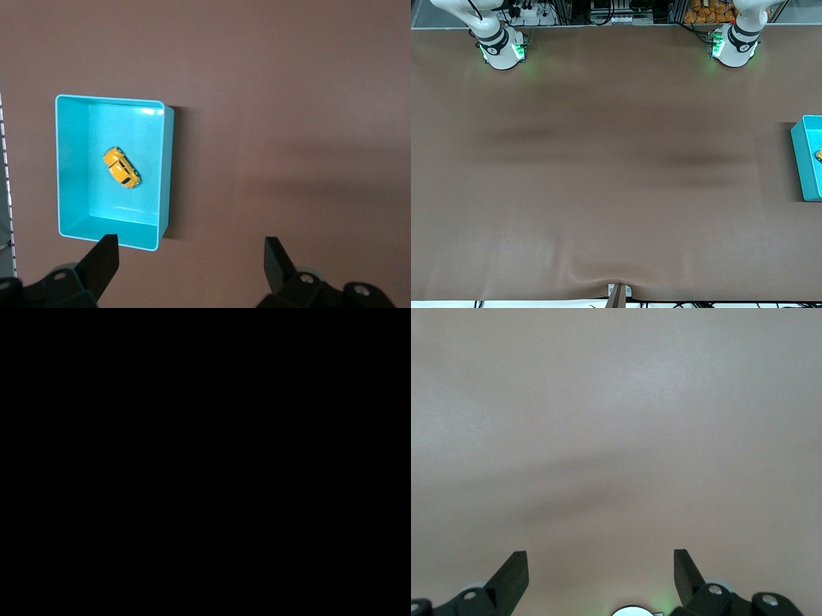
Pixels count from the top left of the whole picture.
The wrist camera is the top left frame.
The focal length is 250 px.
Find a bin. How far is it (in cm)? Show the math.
Pixel: (166, 167)
Edge pixels: (56, 170), (171, 176)
Span in pixels = sqrt((171 - 56)^2 + (176 - 170)^2) = 115 px
Physical span ≈ 25.2 cm
Distance = focal length * physical span / span in pixels = 250 * 25.2 / 115 = 54.8 cm
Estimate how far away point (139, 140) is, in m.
0.614
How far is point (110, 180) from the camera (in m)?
0.643
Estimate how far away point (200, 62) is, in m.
0.563
